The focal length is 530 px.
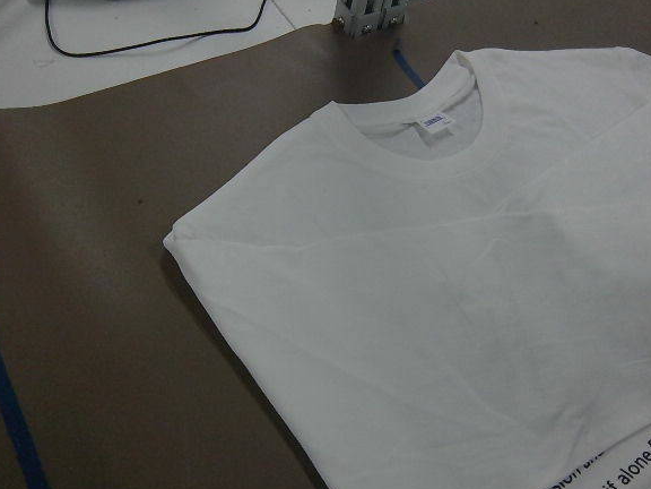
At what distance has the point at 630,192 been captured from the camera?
1.521 feet

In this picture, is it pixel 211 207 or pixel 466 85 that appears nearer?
pixel 211 207

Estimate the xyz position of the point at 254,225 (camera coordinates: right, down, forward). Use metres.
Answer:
(-0.052, -0.014, 0.389)

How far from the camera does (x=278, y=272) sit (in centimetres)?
37.1

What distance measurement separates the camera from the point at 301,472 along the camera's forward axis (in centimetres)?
30.7

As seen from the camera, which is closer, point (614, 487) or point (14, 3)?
point (614, 487)

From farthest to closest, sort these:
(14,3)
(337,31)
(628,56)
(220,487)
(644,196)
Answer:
1. (14,3)
2. (628,56)
3. (337,31)
4. (644,196)
5. (220,487)

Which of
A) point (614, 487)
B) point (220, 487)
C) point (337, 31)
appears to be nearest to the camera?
point (220, 487)

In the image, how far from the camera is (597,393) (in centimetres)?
35.4

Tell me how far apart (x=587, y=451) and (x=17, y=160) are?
0.441 metres

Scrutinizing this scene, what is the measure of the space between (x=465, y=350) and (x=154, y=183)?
0.838 feet

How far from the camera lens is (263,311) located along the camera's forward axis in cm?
35.3

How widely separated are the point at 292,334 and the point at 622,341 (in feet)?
0.789

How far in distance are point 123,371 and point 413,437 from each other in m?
0.182

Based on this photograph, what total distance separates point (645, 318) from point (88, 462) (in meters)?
0.393

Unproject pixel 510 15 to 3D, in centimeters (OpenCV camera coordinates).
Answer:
(20.2, -25.0, 57.5)

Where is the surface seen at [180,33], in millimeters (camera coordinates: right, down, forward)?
(-174, -253, 637)

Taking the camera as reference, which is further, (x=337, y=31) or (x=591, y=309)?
(x=337, y=31)

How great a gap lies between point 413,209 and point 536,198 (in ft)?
0.367

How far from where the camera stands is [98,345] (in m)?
0.327

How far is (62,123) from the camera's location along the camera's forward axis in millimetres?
410

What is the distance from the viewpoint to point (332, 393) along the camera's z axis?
330 millimetres

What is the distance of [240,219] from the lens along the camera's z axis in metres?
0.390
